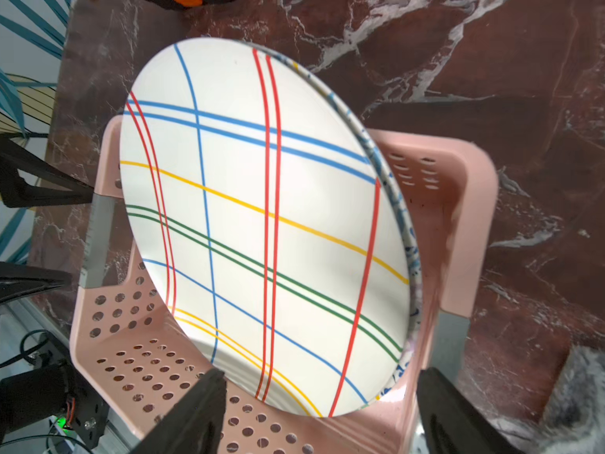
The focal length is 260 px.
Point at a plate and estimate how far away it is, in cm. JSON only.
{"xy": [242, 198], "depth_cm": 16.5}
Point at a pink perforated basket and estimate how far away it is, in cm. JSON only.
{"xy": [135, 354], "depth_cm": 25.9}
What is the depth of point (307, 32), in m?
0.243
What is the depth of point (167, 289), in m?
0.255
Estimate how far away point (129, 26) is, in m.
0.375
